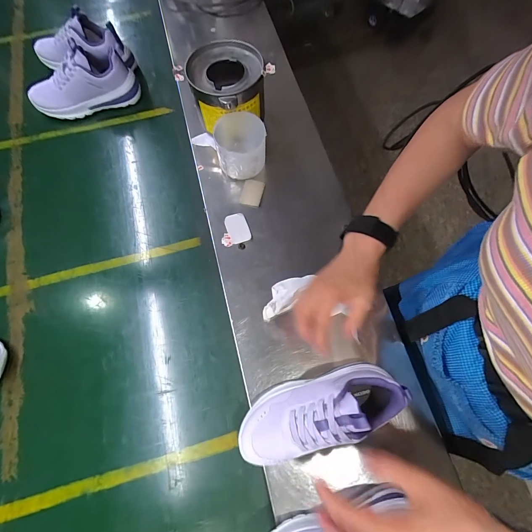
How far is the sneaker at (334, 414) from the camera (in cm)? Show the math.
Opposite edges: (238, 437), (408, 390)
Actual size parallel to the image plane ≈ 22.9 cm
Apparent size = sqrt((408 - 238)^2 + (437 - 390)^2) = 176 px
Focal length ≈ 280 px
Distance from the camera = focal length * actual size / apparent size = 280 * 22.9 / 176 = 36.4 cm
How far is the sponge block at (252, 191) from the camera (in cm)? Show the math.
Opposite edges: (255, 179), (248, 205)
Actual size parallel to the image plane ≈ 5.3 cm
Apparent size = sqrt((255 - 248)^2 + (205 - 179)^2) = 27 px
Distance from the camera = focal length * actual size / apparent size = 280 * 5.3 / 27 = 55.0 cm
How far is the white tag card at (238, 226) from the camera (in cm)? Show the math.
Opposite edges: (233, 214), (242, 243)
Actual size parallel to the image plane ≈ 5.7 cm
Apparent size = sqrt((242 - 233)^2 + (243 - 214)^2) = 30 px
Distance from the camera = focal length * actual size / apparent size = 280 * 5.7 / 30 = 53.2 cm
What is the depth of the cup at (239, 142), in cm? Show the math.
Opposite edges: (240, 111), (240, 180)
Actual size parallel to the image plane ≈ 13.1 cm
Apparent size = 180 - 111 = 69 px
Distance from the camera = focal length * actual size / apparent size = 280 * 13.1 / 69 = 53.2 cm
